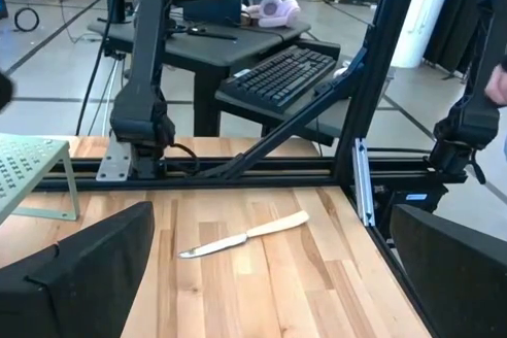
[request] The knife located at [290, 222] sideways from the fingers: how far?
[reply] Right 0.063 m
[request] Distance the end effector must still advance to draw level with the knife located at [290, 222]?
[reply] 0.377 m
